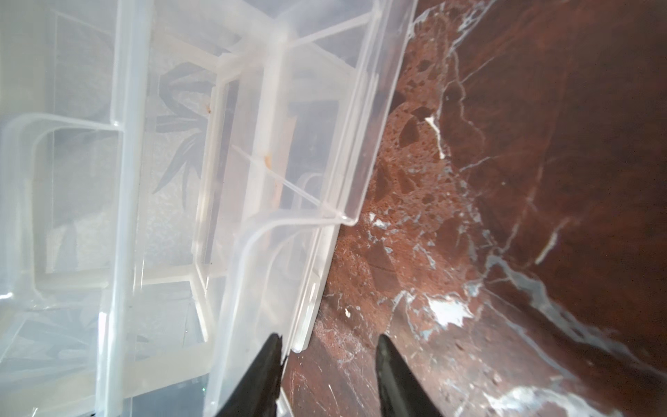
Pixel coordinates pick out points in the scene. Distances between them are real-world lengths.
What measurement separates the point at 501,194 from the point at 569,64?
53 millimetres

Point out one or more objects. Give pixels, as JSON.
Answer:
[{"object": "clear drawer", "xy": [289, 181]}]

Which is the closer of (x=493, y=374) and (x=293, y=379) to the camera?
(x=493, y=374)

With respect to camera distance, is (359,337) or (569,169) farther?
(359,337)

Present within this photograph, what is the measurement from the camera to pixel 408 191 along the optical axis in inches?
5.83

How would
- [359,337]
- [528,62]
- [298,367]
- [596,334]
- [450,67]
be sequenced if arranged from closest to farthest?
[596,334]
[528,62]
[450,67]
[359,337]
[298,367]

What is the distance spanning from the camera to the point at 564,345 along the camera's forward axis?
0.298 ft

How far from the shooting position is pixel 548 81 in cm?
9.9

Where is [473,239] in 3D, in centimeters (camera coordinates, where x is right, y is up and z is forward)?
(7.4, -1.4, 11.8)

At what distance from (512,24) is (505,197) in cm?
7.7

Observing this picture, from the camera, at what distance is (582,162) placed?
3.56 inches

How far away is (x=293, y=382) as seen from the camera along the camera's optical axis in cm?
23.3

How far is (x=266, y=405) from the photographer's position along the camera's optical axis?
0.074 metres

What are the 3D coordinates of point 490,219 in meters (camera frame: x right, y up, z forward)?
(0.080, -0.004, 0.113)

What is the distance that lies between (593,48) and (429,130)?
0.066m

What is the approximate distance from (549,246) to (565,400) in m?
0.055

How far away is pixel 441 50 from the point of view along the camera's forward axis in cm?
13.7

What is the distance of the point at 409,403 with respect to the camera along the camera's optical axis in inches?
2.41
